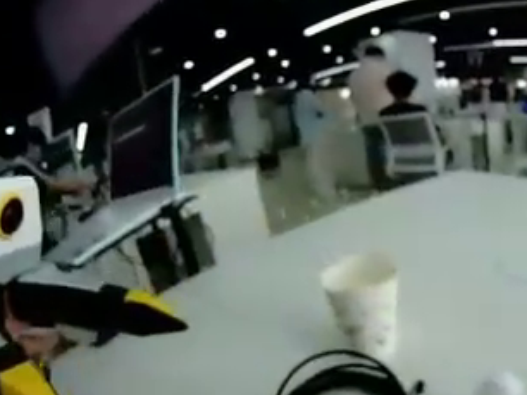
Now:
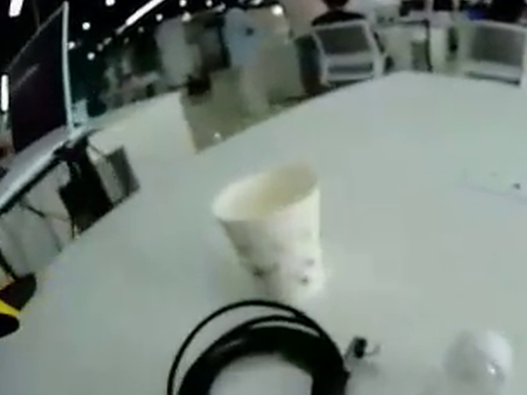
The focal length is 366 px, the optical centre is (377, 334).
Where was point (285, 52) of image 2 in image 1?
[352, 139]
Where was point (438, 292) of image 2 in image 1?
[478, 355]
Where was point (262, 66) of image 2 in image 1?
[330, 148]
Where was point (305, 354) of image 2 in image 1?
[379, 391]
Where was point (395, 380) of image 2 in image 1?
out of view
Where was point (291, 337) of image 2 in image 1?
[368, 379]
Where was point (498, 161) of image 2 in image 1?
out of view
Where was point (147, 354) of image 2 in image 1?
[250, 381]
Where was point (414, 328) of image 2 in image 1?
[458, 378]
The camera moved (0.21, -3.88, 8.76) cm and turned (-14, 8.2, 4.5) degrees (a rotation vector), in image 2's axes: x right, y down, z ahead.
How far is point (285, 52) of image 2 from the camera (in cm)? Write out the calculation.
Match in image 1: (352, 139)
Lens distortion: too large to triangulate
Depth ≈ 289.2 cm
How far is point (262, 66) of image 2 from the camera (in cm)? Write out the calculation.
Match in image 1: (330, 148)
Lens distortion: too large to triangulate
Depth ≈ 290.9 cm
